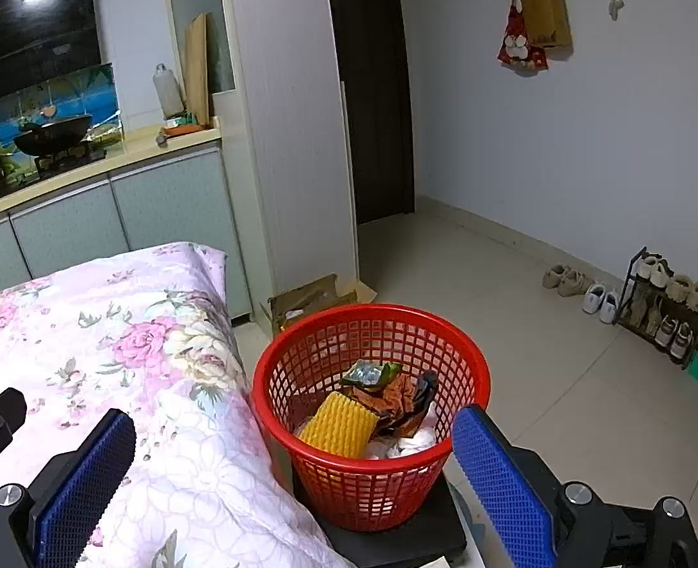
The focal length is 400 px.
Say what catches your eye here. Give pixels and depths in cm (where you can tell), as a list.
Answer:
- red mesh basket (366, 479)
- yellow foam net (338, 428)
- cardboard box (304, 299): 128.1 cm
- shoe rack (665, 305)

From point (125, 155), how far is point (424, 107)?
1.768 meters

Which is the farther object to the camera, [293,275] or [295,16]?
[293,275]

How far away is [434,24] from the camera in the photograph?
1.849 m

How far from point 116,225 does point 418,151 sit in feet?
6.142

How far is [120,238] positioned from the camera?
1.125 meters

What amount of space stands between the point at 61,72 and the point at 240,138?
91.4 centimetres

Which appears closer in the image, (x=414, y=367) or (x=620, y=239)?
(x=414, y=367)

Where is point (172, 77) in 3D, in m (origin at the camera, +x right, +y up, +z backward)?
(-0.707, 0.884, -1.387)

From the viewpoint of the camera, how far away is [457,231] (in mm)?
2248

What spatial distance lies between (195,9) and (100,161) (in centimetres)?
62.2

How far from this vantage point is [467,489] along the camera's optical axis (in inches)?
34.30

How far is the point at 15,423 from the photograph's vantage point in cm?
11.3

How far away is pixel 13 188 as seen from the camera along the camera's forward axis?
3.027 feet

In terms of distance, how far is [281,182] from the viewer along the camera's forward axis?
3.599 feet

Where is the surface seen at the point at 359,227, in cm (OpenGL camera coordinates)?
(6.7, 33.5, -236.6)

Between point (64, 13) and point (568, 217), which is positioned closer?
point (64, 13)

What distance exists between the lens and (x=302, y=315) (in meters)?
1.115
